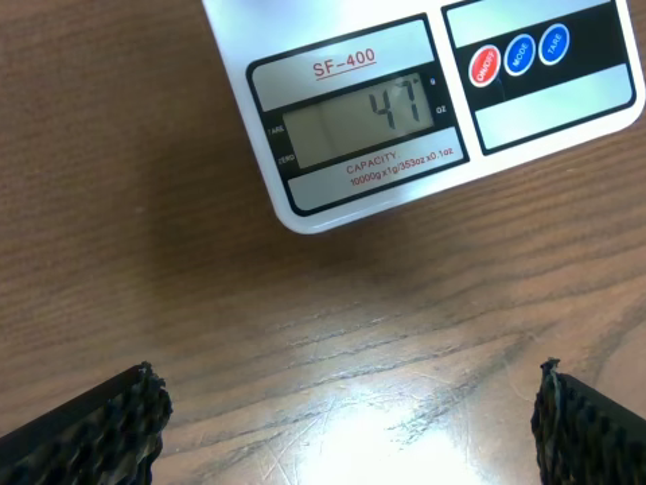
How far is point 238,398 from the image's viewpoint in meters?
0.17

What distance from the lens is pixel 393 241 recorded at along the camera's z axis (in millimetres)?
169

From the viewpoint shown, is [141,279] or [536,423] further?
[141,279]

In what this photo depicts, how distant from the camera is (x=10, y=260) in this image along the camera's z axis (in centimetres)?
16.4

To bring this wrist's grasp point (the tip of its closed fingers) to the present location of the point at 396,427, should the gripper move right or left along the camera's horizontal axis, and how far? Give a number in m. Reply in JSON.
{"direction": "right", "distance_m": 0.022}

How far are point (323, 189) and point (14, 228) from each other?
0.370 ft

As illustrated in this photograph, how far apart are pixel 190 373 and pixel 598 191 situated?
17.8 centimetres

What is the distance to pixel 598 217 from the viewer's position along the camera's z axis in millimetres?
173

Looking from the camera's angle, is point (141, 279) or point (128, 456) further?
point (141, 279)

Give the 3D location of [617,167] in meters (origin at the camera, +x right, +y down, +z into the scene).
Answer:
(0.124, -0.031, 0.174)

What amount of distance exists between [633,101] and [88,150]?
8.18 inches

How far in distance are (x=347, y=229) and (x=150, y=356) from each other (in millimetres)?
87

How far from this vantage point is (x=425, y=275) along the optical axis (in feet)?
0.56

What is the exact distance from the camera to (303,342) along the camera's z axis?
16.7 cm

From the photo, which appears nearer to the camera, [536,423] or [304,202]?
[536,423]

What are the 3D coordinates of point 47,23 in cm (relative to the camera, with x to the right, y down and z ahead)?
(-10.1, -8.1, 16.8)

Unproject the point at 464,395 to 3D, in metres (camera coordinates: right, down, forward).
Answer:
(0.056, 0.060, 0.168)

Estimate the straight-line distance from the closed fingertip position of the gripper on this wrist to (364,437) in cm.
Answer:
8.2

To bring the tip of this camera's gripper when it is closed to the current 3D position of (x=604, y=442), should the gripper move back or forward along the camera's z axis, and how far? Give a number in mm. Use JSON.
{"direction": "back", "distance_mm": 24}

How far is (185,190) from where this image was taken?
0.17m

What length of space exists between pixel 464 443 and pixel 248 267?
4.29 inches

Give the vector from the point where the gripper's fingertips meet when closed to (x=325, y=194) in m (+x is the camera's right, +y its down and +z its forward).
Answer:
(-0.005, -0.051, 0.059)

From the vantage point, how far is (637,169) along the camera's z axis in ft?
0.57

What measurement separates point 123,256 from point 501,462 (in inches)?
6.52

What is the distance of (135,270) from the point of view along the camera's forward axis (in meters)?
0.17
